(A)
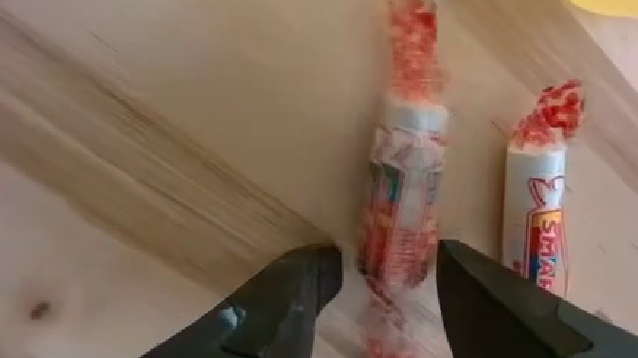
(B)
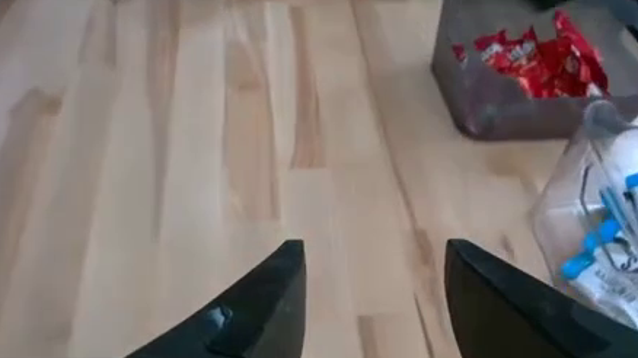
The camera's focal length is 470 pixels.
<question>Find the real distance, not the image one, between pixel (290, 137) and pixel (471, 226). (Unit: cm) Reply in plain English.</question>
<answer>The distance is about 16.7 cm.</answer>
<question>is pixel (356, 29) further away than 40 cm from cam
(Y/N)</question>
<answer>Y</answer>
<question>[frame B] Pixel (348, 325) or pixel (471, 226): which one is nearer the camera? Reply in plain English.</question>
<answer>Pixel (348, 325), by the look of it.</answer>
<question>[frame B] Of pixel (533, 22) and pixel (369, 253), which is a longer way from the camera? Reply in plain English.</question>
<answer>Pixel (533, 22) is more distant.</answer>
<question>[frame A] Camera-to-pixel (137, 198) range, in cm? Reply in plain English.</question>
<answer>9.8 cm from the camera.</answer>
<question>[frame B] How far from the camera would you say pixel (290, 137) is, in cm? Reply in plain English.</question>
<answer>Approximately 41.2 cm.</answer>
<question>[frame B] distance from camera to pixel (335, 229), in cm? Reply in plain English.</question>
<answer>Roughly 35.7 cm from the viewpoint.</answer>
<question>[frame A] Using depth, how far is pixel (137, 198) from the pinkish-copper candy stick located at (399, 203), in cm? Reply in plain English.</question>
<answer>Somewhere around 5.3 cm.</answer>
